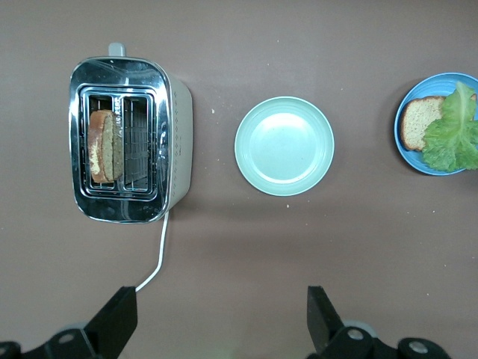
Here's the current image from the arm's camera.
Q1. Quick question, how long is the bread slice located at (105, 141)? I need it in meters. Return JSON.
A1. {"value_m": 0.102}

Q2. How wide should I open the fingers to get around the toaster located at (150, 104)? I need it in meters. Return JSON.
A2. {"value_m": 0.206}

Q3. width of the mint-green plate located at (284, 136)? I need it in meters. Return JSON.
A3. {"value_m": 0.199}

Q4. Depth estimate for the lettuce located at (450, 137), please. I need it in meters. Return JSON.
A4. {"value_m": 0.548}

